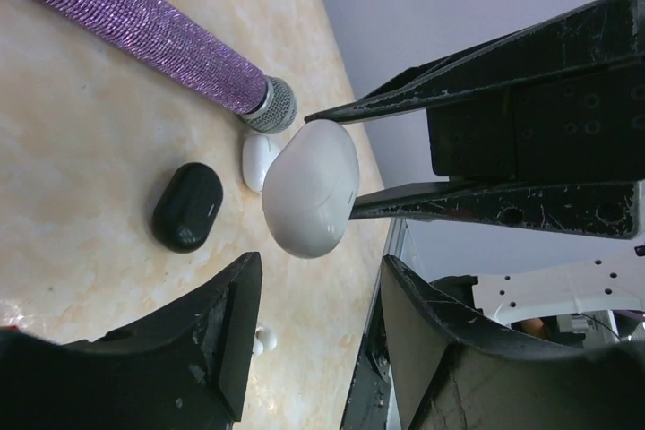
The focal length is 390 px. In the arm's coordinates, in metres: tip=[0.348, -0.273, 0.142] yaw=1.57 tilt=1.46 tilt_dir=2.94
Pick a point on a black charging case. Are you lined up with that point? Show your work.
Black charging case: pixel (189, 203)
Where the gripper would land, going straight down: (106, 304)
Offset right in the image ≈ 0.023 m
Offset up in the image ≈ 0.066 m
Image right, in the arm's axes = (cos(yaw), sin(yaw)) = (cos(1.57), sin(1.57)) = (0.001, 1.000)
Image up, in the arm's axes = (-sin(yaw), cos(yaw)) = (-1.000, 0.001)
Move = offset right · image right + offset up · image up = 0.023 · (0.001, 1.000) + 0.066 · (-1.000, 0.001) = (-0.066, 0.023) m
New position = tip + move = (0.348, -0.273) + (-0.066, 0.023) = (0.282, -0.250) m
Distance to move = √((-0.066)² + 0.023²) = 0.070 m
Lined up (within 0.02 m)? 0.070 ≥ 0.02, so no
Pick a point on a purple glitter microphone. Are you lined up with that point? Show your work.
Purple glitter microphone: pixel (141, 26)
Where the gripper would land, going straight down: (106, 304)
Offset right in the image ≈ -0.046 m, after correcting for the viewing angle (in raw pixels, the point is right of the landing spot)
Offset up in the image ≈ 0.145 m
Image right, in the arm's axes = (cos(yaw), sin(yaw)) = (cos(1.57), sin(1.57)) = (0.001, 1.000)
Image up, in the arm's axes = (-sin(yaw), cos(yaw)) = (-1.000, 0.001)
Move = offset right · image right + offset up · image up = -0.046 · (0.001, 1.000) + 0.145 · (-1.000, 0.001) = (-0.145, -0.046) m
New position = tip + move = (0.348, -0.273) + (-0.145, -0.046) = (0.203, -0.319) m
Distance to move = √((-0.145)² + (-0.046)²) = 0.152 m
Lined up (within 0.02 m)? 0.152 ≥ 0.02, so no
